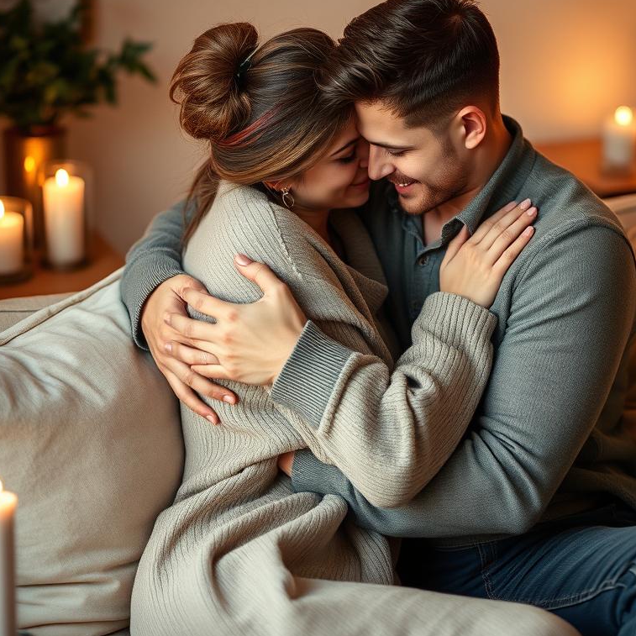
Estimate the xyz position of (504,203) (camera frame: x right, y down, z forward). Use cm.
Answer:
(26, -16, 152)

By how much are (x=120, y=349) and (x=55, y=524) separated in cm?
26

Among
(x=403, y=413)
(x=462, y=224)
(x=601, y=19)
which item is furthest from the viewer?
(x=601, y=19)

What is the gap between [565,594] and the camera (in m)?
1.38

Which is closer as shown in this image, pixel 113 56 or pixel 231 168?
pixel 231 168

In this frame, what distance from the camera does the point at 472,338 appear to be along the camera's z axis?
1376 mm

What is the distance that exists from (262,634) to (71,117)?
4.72ft

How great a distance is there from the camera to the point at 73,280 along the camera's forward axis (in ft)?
6.78

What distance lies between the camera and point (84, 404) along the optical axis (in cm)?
138

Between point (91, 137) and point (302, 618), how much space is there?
4.77 feet

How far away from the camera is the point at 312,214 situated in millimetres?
1577

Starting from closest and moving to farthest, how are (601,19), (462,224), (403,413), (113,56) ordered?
(403,413)
(462,224)
(113,56)
(601,19)

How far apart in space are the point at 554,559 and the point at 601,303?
35cm

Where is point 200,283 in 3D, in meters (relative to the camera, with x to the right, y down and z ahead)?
(-0.16, -0.05, 1.47)

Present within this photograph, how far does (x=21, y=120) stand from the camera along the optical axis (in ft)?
6.88

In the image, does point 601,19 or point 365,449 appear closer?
point 365,449

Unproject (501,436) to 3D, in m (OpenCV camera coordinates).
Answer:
(0.23, 0.15, 1.34)

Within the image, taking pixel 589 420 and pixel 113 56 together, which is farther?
pixel 113 56

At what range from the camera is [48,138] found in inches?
83.0

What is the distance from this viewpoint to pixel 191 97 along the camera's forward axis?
1479mm

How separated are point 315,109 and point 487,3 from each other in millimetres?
1395

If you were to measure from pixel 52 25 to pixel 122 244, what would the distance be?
0.56m

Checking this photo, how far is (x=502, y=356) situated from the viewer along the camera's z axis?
1375 millimetres
